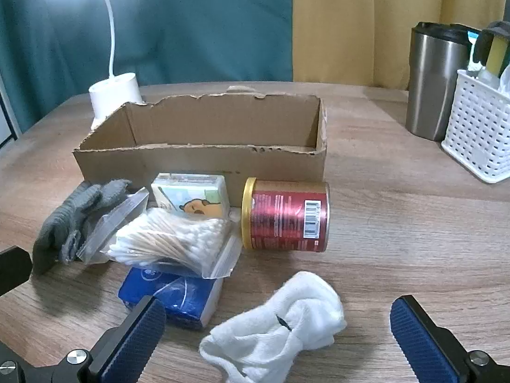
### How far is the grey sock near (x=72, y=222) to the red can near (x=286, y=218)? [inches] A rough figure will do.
7in

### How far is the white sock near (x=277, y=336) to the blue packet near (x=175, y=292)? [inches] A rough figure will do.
3in

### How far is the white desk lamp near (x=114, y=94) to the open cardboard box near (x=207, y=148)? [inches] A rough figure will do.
13in

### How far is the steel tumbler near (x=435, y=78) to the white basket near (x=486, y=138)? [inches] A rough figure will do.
4in

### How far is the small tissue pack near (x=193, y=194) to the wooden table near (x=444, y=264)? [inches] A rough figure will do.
9in

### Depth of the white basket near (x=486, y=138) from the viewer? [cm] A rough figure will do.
26cm

